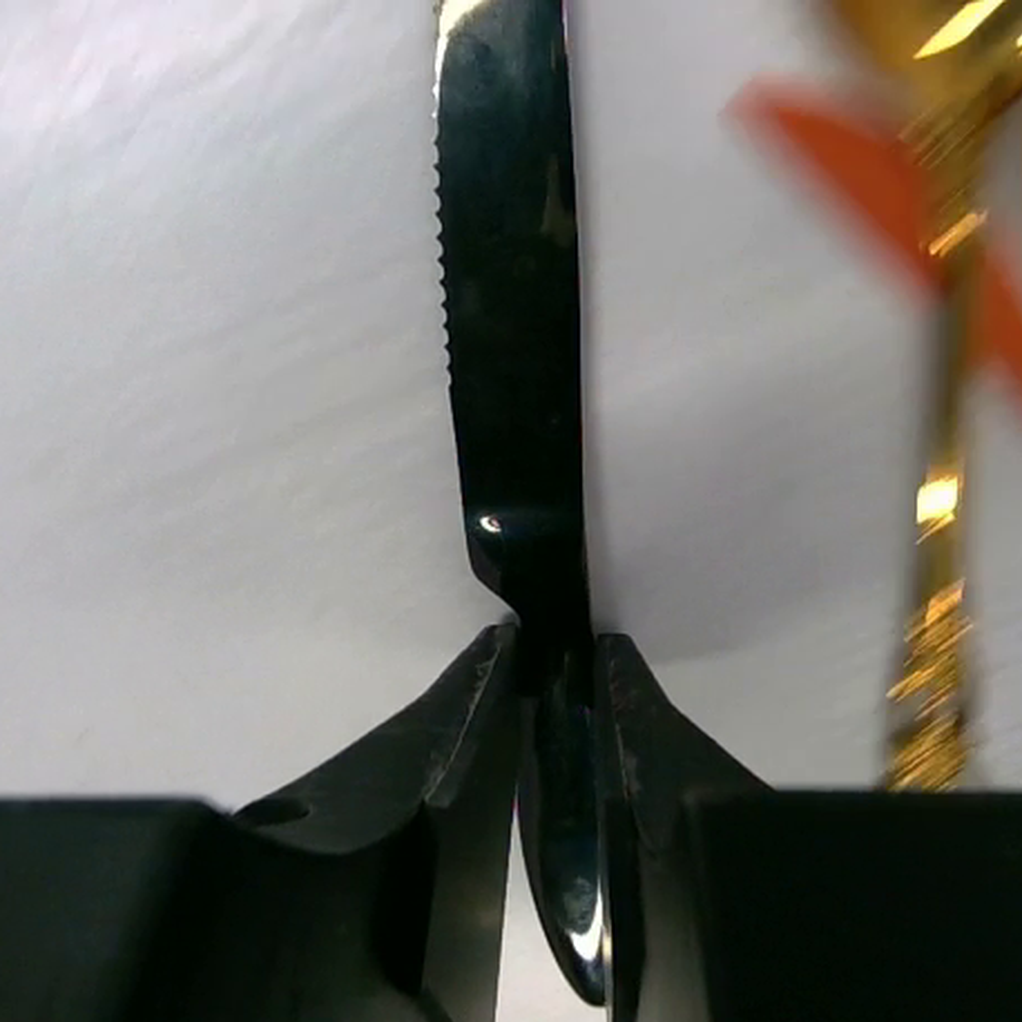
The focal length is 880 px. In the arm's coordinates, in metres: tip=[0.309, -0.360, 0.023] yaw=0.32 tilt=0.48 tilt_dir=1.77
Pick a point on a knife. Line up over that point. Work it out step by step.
Knife: at (503, 72)
Where the gripper would land: (559, 648)
Error right in the image ≈ -0.005 m
Error up in the image ≈ 0.087 m
Image right, in the arm's axes = (cos(yaw), sin(yaw)) = (cos(0.32), sin(0.32)) = (0.949, 0.315)
Image up, in the arm's axes = (-sin(yaw), cos(yaw)) = (-0.315, 0.949)
Move = error right × image right + error up × image up = -0.005 × (0.949, 0.315) + 0.087 × (-0.315, 0.949) = (-0.032, 0.081) m
Target = tip + move = (0.309, -0.360) + (-0.032, 0.081) = (0.277, -0.279) m
Distance to move = √((-0.032)² + 0.081²) = 0.087 m
Lined up before the move (within 0.02 m)? 0.087 ≥ 0.02, so no
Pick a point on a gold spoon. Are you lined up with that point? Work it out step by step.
Gold spoon: at (965, 56)
Where the gripper would land: (559, 648)
Error right in the image ≈ 0.047 m
Error up in the image ≈ 0.088 m
Image right, in the arm's axes = (cos(yaw), sin(yaw)) = (cos(0.32), sin(0.32)) = (0.949, 0.315)
Image up, in the arm's axes = (-sin(yaw), cos(yaw)) = (-0.315, 0.949)
Move = error right × image right + error up × image up = 0.047 × (0.949, 0.315) + 0.088 × (-0.315, 0.949) = (0.017, 0.098) m
Target = tip + move = (0.309, -0.360) + (0.017, 0.098) = (0.326, -0.262) m
Distance to move = √(0.017² + 0.098²) = 0.099 m
Lined up (within 0.02 m)? 0.099 ≥ 0.02, so no
